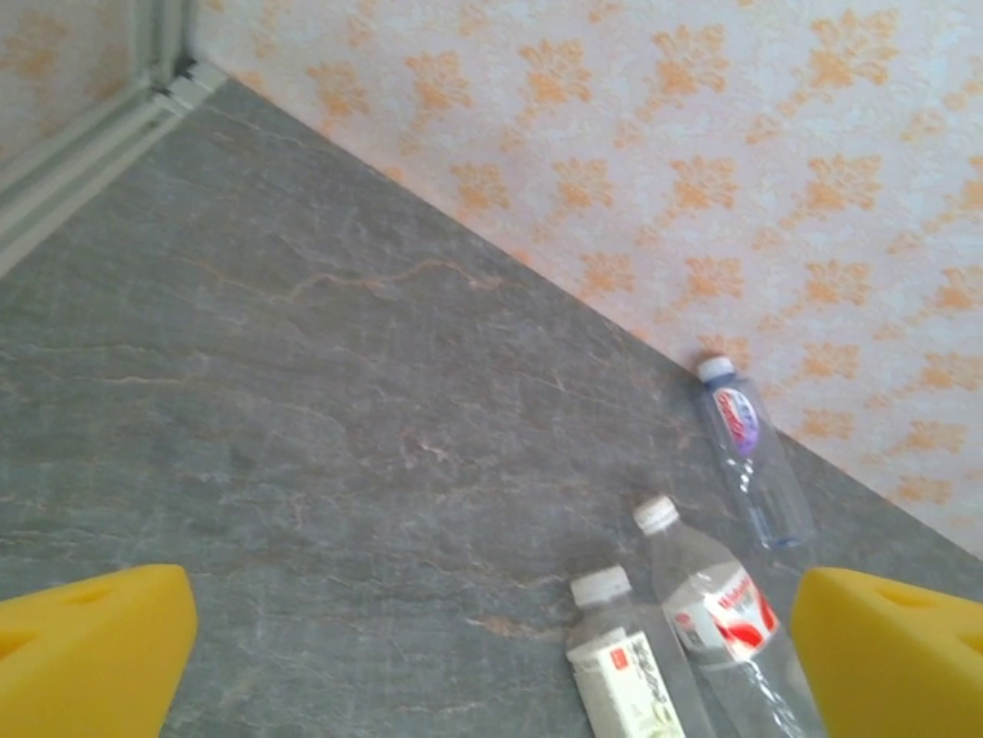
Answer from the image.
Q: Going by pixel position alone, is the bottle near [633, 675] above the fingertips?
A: No.
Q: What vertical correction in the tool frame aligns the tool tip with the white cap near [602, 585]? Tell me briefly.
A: Go 24.0cm down.
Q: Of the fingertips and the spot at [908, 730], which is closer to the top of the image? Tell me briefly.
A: The fingertips are closer to the top edge than the spot at [908, 730].
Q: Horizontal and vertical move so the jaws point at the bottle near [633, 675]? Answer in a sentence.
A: In the plane normal to the approach direction, the tool must move to align with the bottle near [633, 675] by 9.2cm to the right and 27.1cm down.
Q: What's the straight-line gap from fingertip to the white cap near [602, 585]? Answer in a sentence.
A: The gap from the gripper tips to the white cap near [602, 585] is around 34.8cm.
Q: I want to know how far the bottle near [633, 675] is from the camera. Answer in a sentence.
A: The distance from the camera to the bottle near [633, 675] is 38.4cm.
